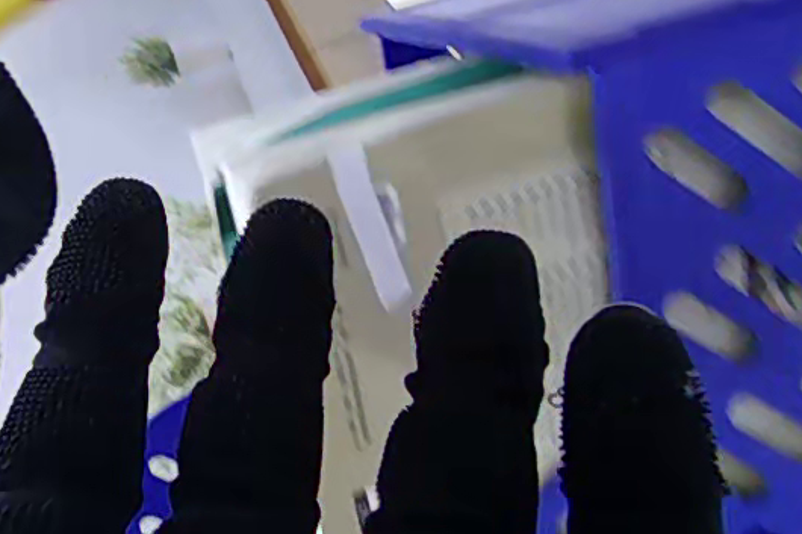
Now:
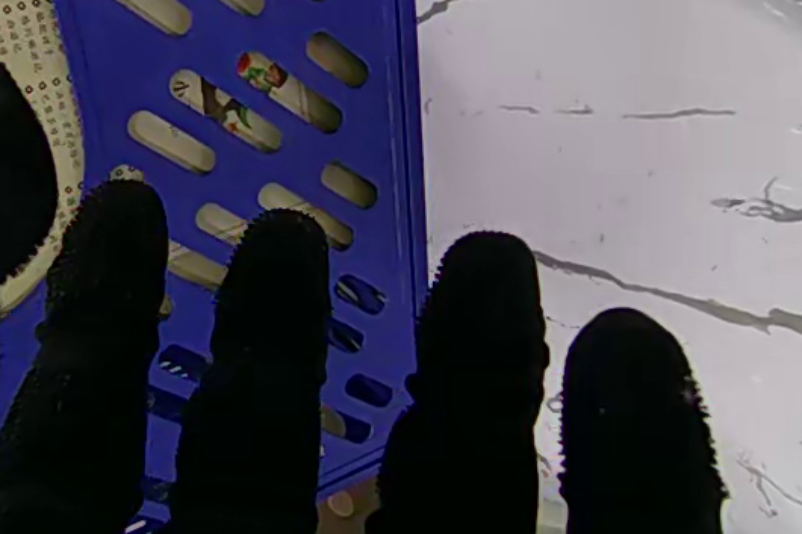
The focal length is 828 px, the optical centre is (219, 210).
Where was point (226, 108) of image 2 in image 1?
[770, 284]
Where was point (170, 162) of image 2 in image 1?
[705, 349]
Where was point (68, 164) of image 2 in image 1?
hidden
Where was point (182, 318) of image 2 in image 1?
hidden
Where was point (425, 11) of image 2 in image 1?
out of view
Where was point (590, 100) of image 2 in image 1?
out of view
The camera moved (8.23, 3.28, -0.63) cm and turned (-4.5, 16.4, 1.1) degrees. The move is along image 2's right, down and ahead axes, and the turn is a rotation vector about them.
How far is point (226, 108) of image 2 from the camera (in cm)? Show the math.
Match in image 1: (770, 284)
Lens distortion: small
Corrected for the turn = (770, 284) rotated by (4.5, -16.4, -1.1) degrees = (475, 206)
Parallax in x = 475 - 226 = 249 px
Pixels from centre = 475 - 219 = 256 px
Depth = (focal length * move right - pixels from centre * move ahead) / parallax = (828 * 8.23 - 256 * (-0.63)) / 249 = (6814.44 - (-161.28)) / 249 = 6975.72 / 249 = 28.0 cm
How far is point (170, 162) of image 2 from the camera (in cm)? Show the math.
Match in image 1: (705, 349)
Lens distortion: small
Corrected for the turn = (705, 349) rotated by (4.5, -16.4, -1.1) degrees = (424, 265)
Parallax in x = 424 - 170 = 254 px
Pixels from centre = 424 - 219 = 205 px
Depth = (focal length * move right - pixels from centre * move ahead) / parallax = (828 * 8.23 - 205 * (-0.63)) / 254 = (6814.44 - (-129.15)) / 254 = 6943.59 / 254 = 27.3 cm
